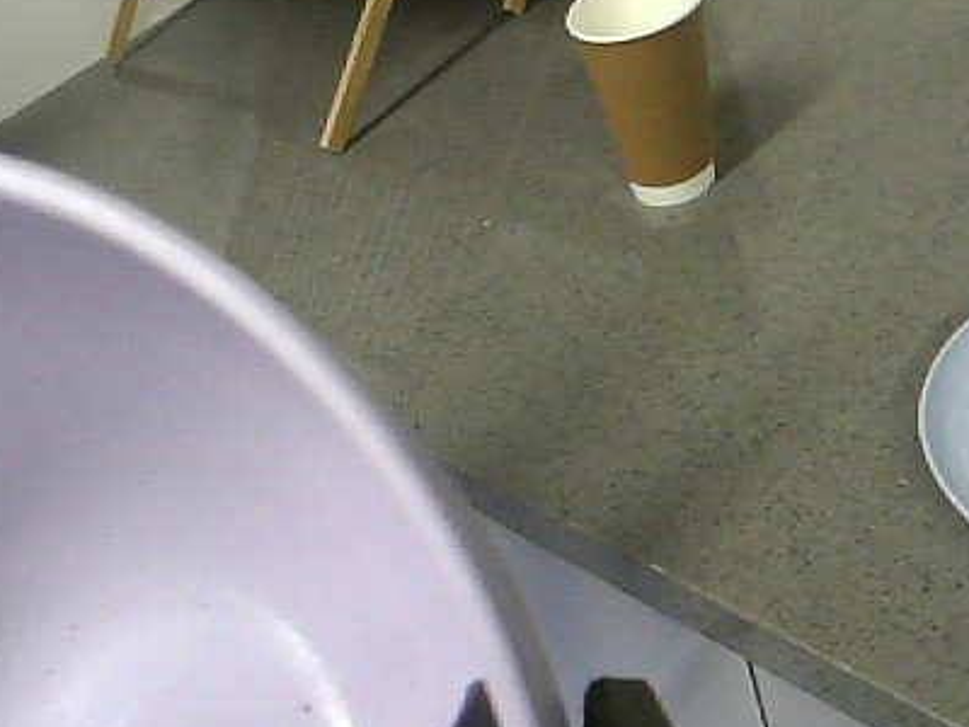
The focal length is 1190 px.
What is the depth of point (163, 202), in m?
1.013
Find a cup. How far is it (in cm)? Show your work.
Pixel: (650, 83)
Edge pixels: (594, 92), (710, 83)
Apparent span = sqrt((710 - 594)^2 + (92 - 83)^2) = 116 px
Real span ≈ 7.4 cm
Depth = focal length * real span / apparent span = 1190 * 7.4 / 116 = 75.9 cm
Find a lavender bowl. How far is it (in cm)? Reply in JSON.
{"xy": [105, 650], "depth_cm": 16.3}
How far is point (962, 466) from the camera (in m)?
0.570
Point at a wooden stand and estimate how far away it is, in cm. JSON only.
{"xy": [379, 3], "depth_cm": 97.7}
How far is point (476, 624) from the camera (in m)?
0.102
